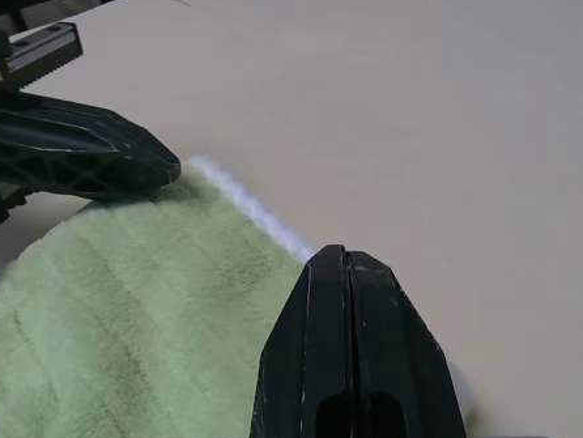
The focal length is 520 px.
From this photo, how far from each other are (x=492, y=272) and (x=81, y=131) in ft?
0.558

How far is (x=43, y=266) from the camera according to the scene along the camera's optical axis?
207 millimetres

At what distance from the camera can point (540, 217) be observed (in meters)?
0.228

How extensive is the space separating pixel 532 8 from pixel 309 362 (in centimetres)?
46.7

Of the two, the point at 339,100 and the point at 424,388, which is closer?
the point at 424,388

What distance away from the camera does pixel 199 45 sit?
1.477ft

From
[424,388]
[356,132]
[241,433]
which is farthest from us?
[356,132]

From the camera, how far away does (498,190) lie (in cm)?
24.7

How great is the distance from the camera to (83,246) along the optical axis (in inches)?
8.25

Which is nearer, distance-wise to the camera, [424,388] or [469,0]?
[424,388]

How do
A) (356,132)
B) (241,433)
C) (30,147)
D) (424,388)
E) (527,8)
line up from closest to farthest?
(424,388) < (241,433) < (30,147) < (356,132) < (527,8)

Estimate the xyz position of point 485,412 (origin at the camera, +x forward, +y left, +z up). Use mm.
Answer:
(157, -60, -60)

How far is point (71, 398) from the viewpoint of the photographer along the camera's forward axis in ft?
0.475

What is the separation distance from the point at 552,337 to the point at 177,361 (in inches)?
4.98

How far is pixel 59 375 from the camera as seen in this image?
0.152 m

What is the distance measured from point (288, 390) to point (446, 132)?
9.55 inches

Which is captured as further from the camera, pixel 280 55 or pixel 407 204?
pixel 280 55

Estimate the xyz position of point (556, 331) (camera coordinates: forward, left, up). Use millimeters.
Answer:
(179, -93, -39)

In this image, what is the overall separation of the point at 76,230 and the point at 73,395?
89 mm

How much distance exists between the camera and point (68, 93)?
15.28 inches

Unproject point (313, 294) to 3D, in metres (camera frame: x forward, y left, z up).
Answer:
(0.101, -0.004, -0.015)

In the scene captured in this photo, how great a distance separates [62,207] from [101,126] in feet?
0.275

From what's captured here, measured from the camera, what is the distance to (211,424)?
5.43 inches
